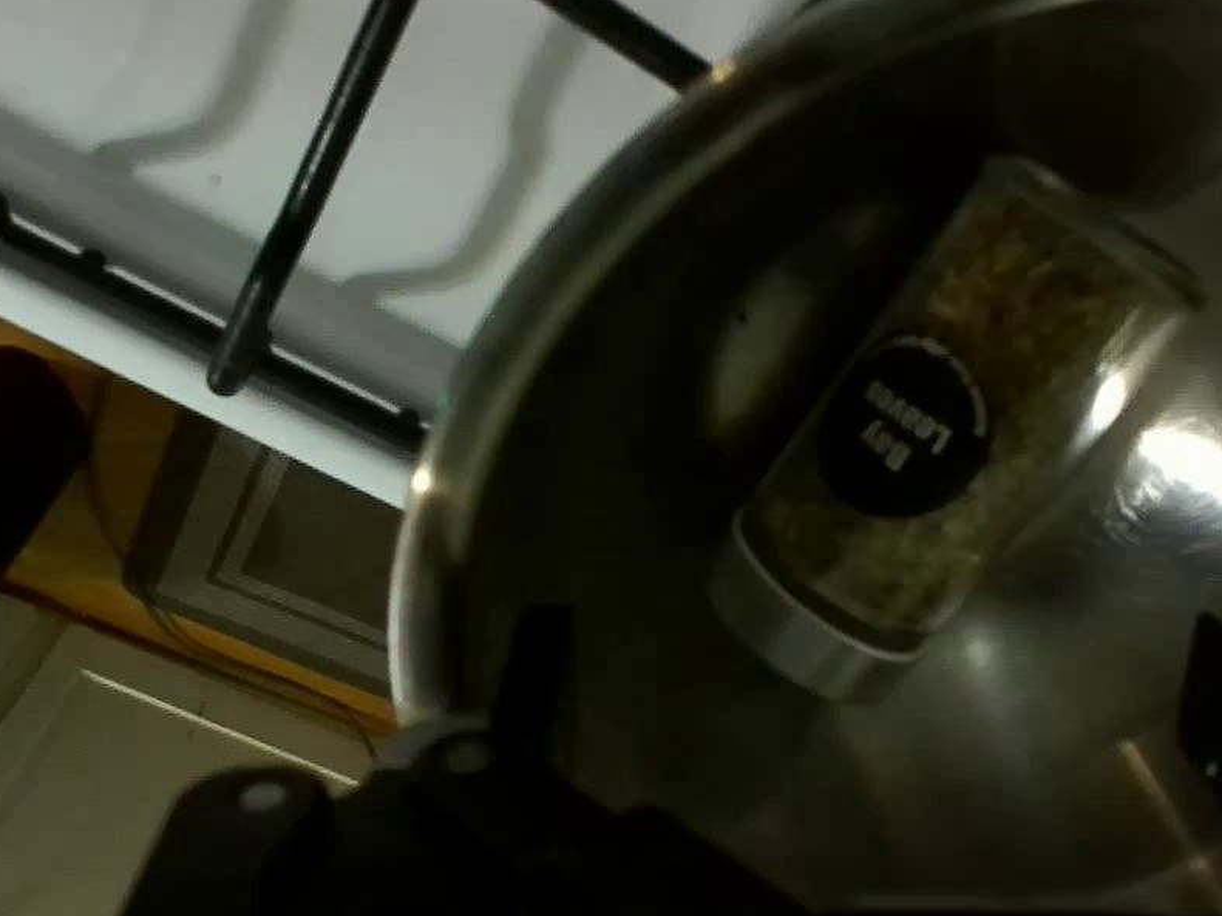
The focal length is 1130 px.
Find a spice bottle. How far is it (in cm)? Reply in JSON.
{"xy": [1026, 323], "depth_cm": 18.3}
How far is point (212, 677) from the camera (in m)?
1.757
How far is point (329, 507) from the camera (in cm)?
154.3
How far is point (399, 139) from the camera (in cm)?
25.5
